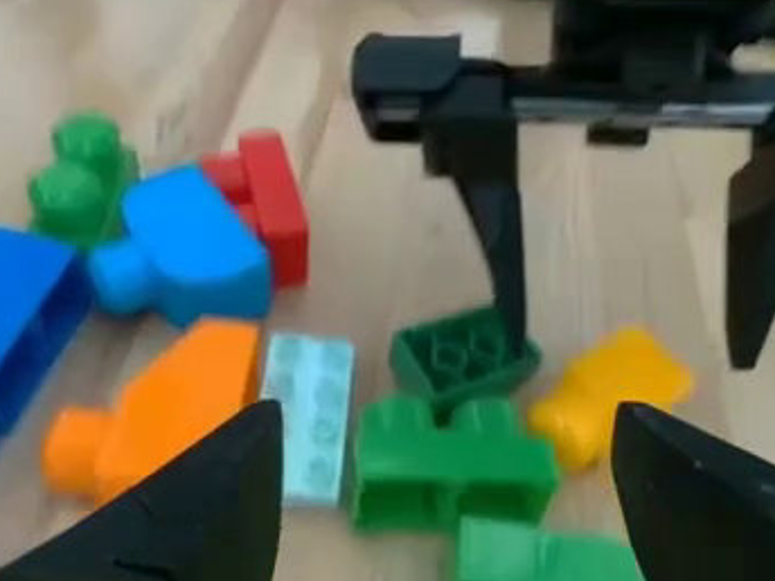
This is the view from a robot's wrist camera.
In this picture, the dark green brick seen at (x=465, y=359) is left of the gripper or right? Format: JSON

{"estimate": "right"}

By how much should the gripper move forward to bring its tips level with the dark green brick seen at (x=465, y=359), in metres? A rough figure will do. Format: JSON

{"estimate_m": 0.14}

